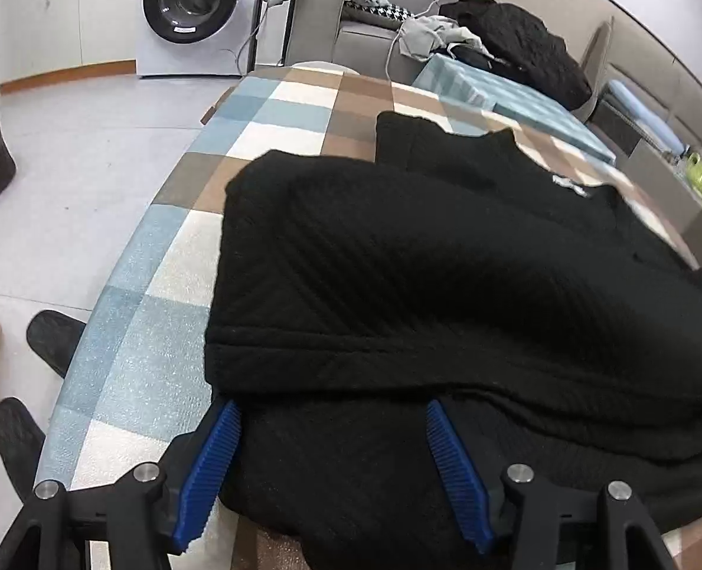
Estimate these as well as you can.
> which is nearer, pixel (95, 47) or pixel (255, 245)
pixel (255, 245)
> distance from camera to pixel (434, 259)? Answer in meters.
0.138
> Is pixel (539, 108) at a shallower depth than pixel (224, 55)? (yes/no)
Yes.
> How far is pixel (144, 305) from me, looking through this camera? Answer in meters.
0.161
